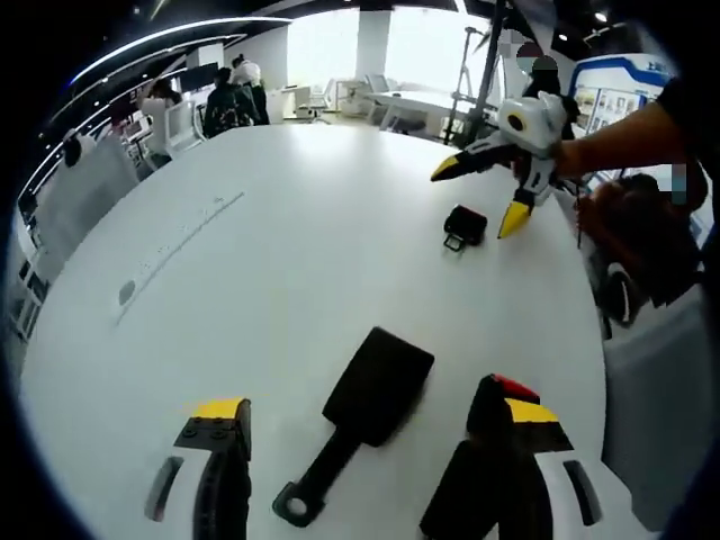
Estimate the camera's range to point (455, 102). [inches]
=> ~51.3in
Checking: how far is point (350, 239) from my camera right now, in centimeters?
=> ~27.3cm
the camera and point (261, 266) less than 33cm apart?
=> Yes
